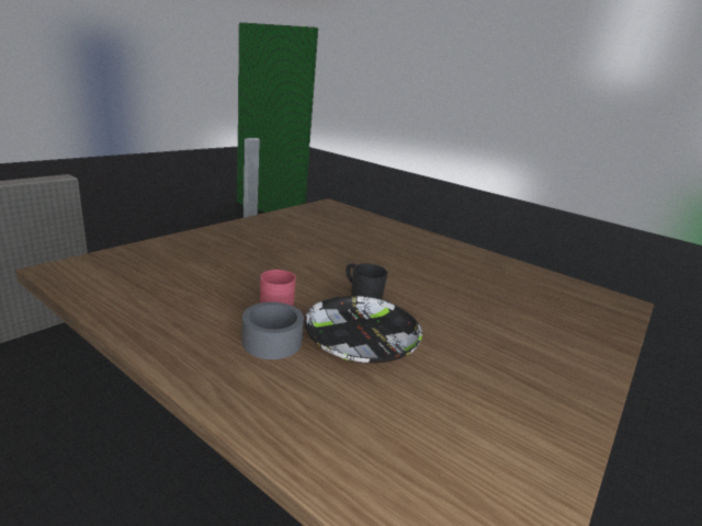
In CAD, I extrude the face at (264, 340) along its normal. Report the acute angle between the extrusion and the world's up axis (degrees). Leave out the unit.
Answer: 90
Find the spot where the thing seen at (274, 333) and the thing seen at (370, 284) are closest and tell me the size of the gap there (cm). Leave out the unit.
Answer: 17.0
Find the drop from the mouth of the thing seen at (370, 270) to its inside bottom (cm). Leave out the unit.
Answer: 5.3
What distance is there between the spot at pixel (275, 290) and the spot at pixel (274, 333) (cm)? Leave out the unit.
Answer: 12.8
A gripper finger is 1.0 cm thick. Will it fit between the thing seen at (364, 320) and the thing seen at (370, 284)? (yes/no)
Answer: Yes.
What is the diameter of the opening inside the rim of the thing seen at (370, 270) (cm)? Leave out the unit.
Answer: 6.7
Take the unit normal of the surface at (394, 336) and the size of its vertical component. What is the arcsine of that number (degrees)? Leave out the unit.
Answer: 90
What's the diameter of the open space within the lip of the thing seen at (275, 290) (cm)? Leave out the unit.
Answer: 5.9
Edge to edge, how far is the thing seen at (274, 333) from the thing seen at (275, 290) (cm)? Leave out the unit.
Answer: 3.2
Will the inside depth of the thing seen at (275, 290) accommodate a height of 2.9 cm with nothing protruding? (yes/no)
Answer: Yes.
